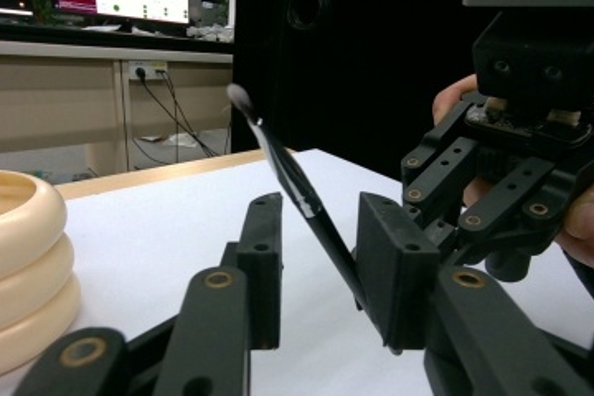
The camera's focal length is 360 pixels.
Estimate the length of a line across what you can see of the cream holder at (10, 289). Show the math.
Actual size: about 12.3 cm
Edge pixels: (11, 172), (11, 368)
Size in pixels = 368 - 172 = 196 px
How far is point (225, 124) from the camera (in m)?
2.00
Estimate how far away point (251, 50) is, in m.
1.40
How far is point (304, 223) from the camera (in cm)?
42.4
